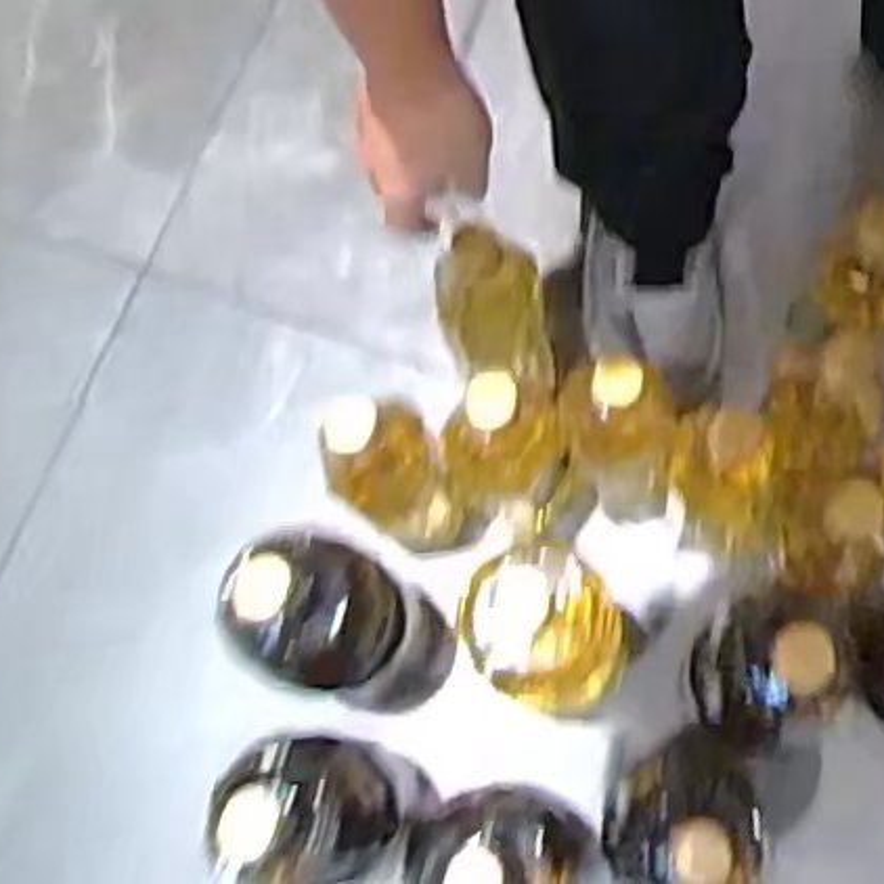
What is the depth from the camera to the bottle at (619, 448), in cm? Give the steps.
Opposite edges: (619, 355), (619, 521)
Actual size parallel to the image plane ≈ 11.9 cm
Size in the image = 521 - 355 = 166 px
Focal length ≈ 1210 px
Depth = focal length * actual size / size in the image = 1210 * 11.9 / 166 = 86.7 cm
